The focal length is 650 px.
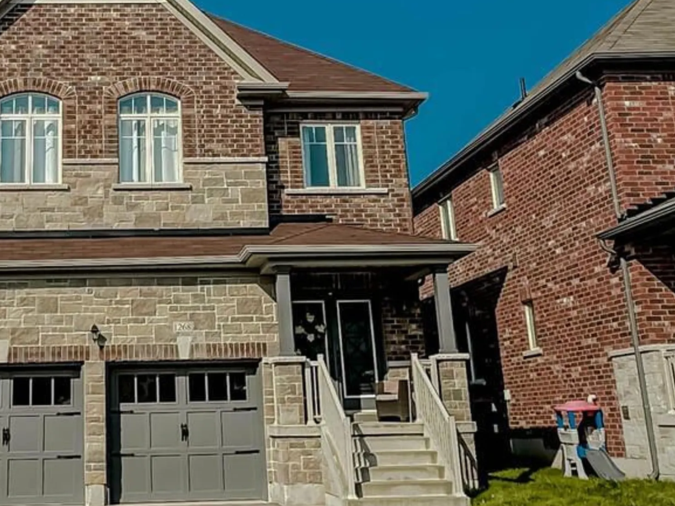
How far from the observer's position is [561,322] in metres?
17.0

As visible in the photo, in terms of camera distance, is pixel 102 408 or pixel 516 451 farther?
pixel 516 451

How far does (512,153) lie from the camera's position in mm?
19336

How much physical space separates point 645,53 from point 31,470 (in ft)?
49.6

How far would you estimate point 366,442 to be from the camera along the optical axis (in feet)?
37.0

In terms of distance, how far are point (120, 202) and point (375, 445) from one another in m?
7.37

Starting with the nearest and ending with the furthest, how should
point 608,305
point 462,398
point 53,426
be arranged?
point 53,426 → point 462,398 → point 608,305

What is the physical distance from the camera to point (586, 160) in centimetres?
1684

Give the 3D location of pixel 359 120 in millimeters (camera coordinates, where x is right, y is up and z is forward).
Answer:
(196, 3066, 17022)

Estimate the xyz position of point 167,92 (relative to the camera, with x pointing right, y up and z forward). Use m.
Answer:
(-4.00, 3.68, 15.05)

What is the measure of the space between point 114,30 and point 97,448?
9.74m

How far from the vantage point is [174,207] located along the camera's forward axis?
14296mm

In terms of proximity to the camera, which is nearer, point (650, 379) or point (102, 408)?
point (102, 408)

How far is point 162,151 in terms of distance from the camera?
14727 millimetres

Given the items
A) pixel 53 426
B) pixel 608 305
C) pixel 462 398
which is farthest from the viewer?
pixel 608 305

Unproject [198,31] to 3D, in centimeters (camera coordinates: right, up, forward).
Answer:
(-345, 517, 1584)

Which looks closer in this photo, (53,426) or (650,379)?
(53,426)

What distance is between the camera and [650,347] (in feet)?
47.7

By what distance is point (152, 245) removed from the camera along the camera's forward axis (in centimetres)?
1290

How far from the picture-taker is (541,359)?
57.6 ft

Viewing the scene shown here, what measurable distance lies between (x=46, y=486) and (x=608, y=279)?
39.8 feet

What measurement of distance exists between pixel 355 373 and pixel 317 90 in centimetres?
695

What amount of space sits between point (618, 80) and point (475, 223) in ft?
17.0
